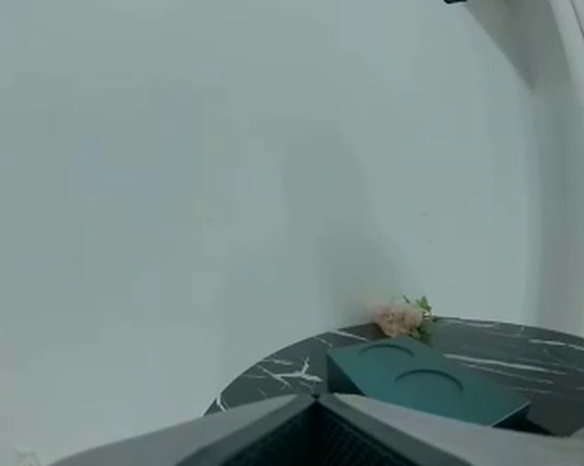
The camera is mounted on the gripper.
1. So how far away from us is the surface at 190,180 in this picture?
About 56.5cm
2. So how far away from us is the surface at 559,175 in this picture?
About 76.4cm
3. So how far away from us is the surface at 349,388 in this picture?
About 30.7cm
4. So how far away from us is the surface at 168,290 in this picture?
About 55.6cm
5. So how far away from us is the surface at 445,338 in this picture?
About 52.9cm
